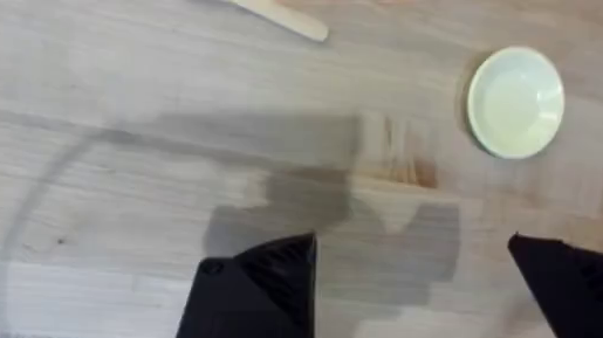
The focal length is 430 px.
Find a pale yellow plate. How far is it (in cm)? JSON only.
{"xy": [515, 94], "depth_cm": 32.3}
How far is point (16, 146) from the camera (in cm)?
26.3
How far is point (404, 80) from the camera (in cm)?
30.9
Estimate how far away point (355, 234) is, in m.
0.313
